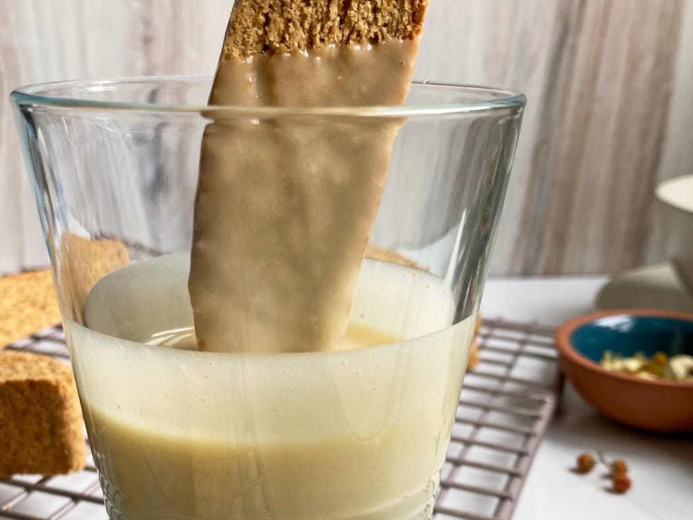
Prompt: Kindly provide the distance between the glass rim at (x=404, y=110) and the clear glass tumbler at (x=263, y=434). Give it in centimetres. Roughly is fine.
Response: Roughly 6 centimetres

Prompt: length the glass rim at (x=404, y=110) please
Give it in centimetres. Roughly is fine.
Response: Roughly 8 centimetres

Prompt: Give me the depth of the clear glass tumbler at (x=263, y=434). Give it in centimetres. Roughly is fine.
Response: Roughly 23 centimetres

